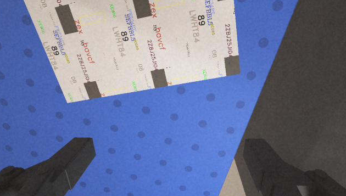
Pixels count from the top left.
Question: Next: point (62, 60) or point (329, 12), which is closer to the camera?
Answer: point (62, 60)

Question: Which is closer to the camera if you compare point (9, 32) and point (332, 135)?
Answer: point (9, 32)

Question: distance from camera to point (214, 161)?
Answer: 0.340 metres

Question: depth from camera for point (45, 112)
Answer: 0.341 metres

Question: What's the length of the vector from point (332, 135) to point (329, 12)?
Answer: 0.409 metres

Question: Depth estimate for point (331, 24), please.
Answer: 0.547 metres

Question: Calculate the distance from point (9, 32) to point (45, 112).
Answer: 0.138 metres

